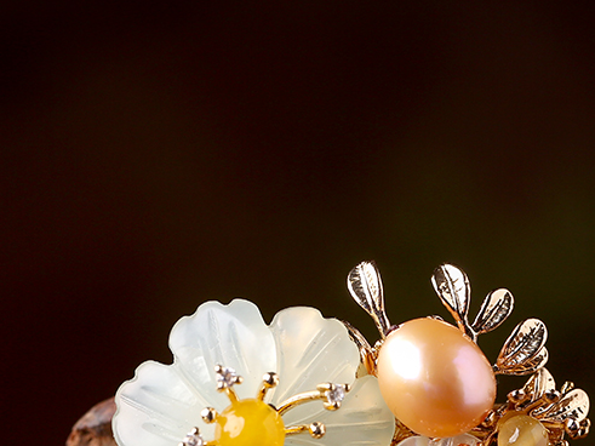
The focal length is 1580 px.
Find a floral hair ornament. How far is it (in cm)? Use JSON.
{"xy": [347, 436], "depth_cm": 13.5}
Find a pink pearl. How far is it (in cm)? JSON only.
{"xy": [434, 378], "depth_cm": 13.3}
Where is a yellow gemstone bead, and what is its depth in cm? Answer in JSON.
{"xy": [250, 434], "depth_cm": 13.1}
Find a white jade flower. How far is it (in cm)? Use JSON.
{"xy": [252, 438], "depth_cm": 13.1}
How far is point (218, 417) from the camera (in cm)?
13.1
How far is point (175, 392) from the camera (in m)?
0.13
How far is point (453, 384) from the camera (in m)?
0.13
